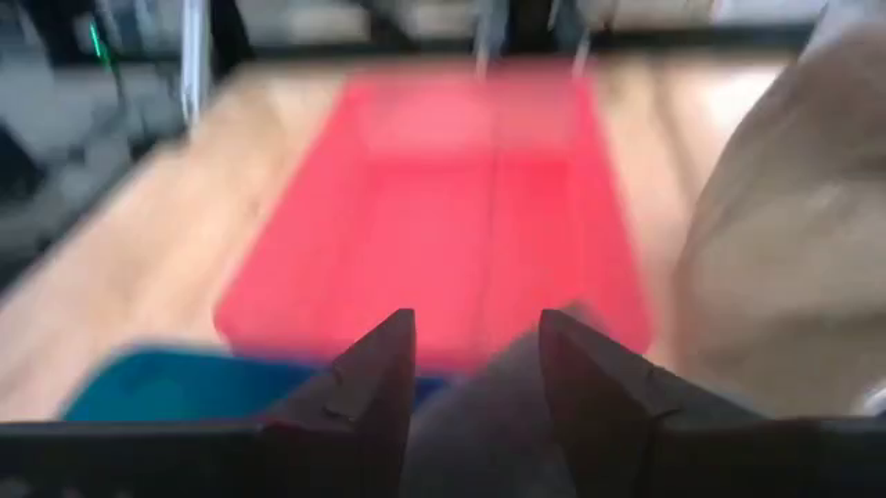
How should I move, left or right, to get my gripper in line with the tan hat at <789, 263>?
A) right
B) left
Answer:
A
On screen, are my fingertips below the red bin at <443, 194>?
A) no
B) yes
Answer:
B
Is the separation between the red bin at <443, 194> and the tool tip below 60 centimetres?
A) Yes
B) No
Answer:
A
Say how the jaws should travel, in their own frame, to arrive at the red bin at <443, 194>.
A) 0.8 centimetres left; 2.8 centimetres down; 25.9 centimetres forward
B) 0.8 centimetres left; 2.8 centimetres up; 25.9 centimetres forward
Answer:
A
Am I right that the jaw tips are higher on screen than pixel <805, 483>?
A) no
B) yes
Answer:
B
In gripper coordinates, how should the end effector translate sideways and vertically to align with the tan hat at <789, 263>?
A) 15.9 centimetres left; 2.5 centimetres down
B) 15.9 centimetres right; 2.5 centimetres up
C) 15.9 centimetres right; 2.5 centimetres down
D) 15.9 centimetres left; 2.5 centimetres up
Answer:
C
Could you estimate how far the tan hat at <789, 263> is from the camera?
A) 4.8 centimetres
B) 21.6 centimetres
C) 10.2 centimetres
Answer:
B
